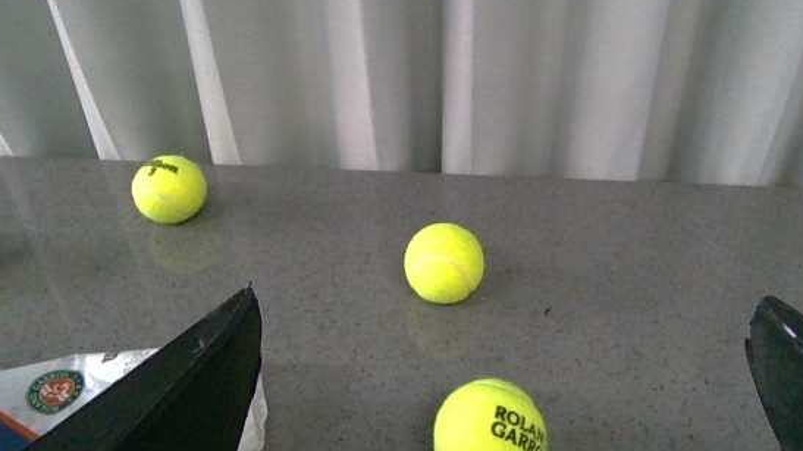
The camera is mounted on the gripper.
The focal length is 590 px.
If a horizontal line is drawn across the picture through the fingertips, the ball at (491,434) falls below it.
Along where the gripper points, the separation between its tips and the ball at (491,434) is 13.2 centimetres.
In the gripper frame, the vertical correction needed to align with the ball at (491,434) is 21.5 centimetres down.
